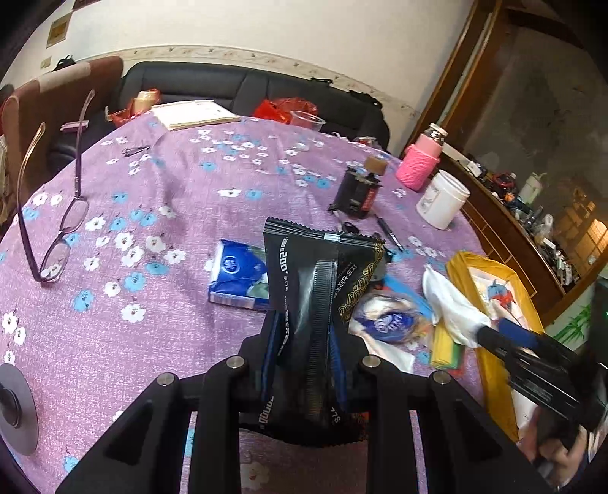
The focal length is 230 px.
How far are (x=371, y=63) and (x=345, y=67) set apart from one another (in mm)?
213

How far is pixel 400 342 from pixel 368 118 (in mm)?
1570

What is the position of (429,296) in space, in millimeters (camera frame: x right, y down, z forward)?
(149, 48, 245)

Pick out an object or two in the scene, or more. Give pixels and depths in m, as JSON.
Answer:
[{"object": "blue tissue pack", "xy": [238, 279], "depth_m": 0.179}, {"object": "bench", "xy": [266, 90], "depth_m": 1.112}, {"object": "black snack packet", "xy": [315, 288], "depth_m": 0.109}]

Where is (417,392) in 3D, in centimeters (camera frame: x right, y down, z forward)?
(3.9, 4.7, 6.4)

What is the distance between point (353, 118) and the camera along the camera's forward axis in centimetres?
134.1

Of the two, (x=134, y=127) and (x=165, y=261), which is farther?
(x=134, y=127)

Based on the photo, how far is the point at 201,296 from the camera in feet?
0.597

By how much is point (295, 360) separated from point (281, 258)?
0.054 meters

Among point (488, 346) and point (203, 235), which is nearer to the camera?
point (488, 346)

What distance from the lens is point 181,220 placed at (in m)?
0.226

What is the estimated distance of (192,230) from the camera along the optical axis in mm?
227

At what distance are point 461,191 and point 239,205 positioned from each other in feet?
1.355

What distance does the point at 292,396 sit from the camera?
0.095 metres

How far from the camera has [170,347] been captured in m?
0.144

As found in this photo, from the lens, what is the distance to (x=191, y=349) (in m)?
0.150

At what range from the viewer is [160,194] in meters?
0.231

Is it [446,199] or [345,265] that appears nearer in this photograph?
[345,265]
